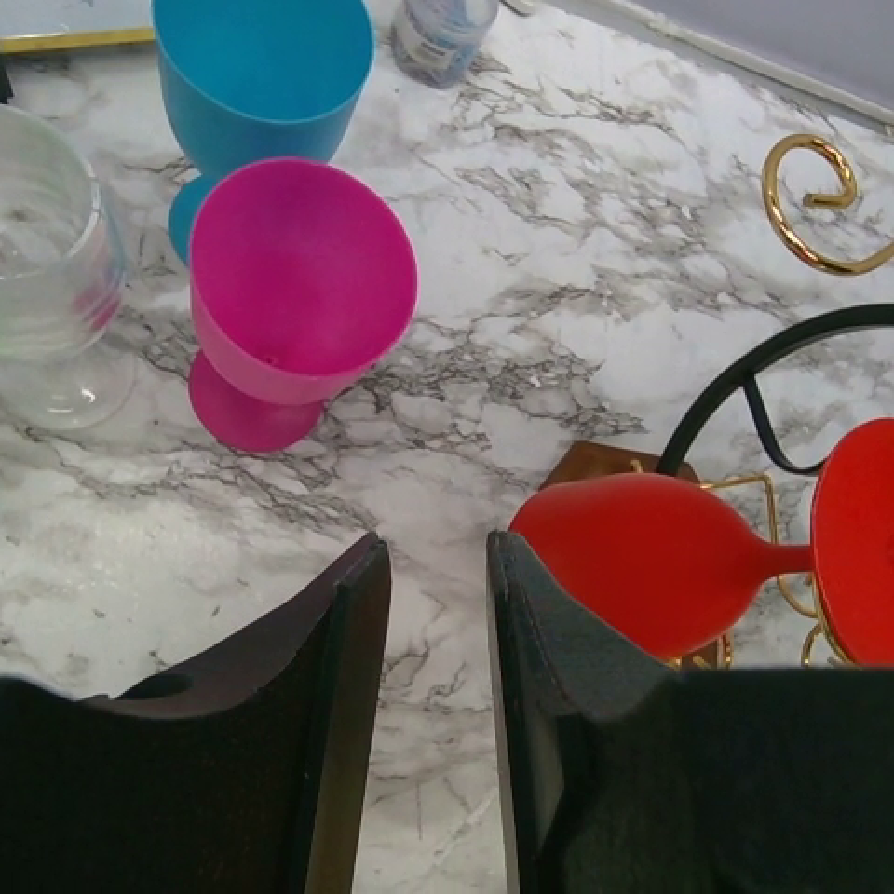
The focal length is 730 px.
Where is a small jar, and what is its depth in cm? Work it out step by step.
Location: (438, 36)
Endpoints: (393, 43), (481, 43)
Apparent size = 481 - 393 = 88 px
True size: about 5.8 cm
Depth = focal length * true size / apparent size = 730 * 5.8 / 88 = 48.1 cm
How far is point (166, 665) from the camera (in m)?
0.368
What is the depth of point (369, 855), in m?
0.388
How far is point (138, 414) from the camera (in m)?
0.385
